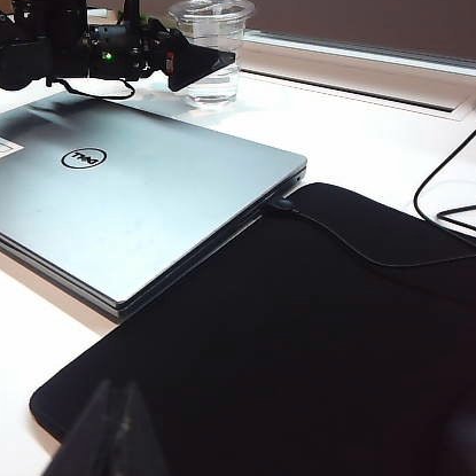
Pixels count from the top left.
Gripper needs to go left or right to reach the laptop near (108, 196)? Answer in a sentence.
To line up with the laptop near (108, 196), the gripper must shift left.
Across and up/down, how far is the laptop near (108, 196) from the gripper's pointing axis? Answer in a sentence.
In the gripper's own frame, pointing the fingers straight at the laptop near (108, 196) calls for a shift of 4.5 centimeters to the left and 12.9 centimeters down.
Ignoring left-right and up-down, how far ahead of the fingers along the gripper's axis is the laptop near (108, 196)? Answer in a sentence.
The approach-axis offset between the TCP and the laptop near (108, 196) is 28.7 centimeters.
